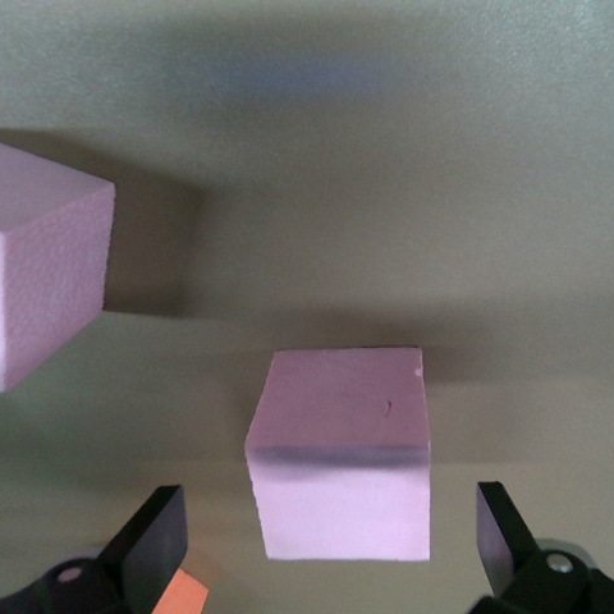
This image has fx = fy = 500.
finger alignment to the orange block seen at (178,595) (centimetres; positive means right and up) = (-9.9, -12.4)
claw alignment to the pink block seen at (31,216) (centimetres; count right and up as positive) = (-9.5, 8.9)
the pink block seen at (31,216) distance to camera (centimetres) = 15.5
the orange block seen at (178,595) camera distance (centimetres) = 29.0
